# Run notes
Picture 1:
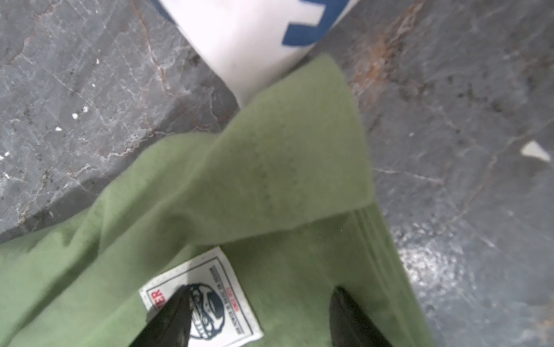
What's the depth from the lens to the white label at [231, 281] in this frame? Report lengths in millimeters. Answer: Roughly 95 mm.
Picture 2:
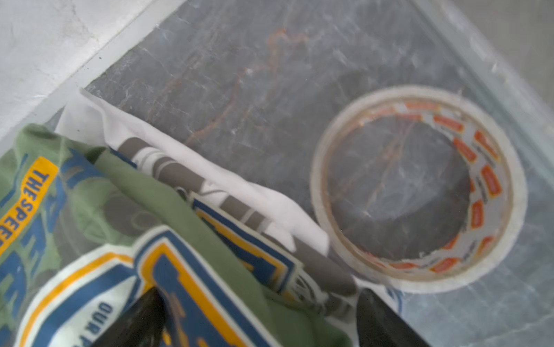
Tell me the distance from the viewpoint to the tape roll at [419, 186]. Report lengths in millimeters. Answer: Roughly 134 mm.
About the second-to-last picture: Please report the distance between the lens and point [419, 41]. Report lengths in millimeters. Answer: Roughly 79 mm.
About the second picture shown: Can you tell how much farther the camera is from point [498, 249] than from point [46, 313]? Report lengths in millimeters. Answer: Roughly 24 mm.
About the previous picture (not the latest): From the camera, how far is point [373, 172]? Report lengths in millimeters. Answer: Roughly 90 mm.
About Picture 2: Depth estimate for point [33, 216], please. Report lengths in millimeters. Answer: Roughly 110 mm.
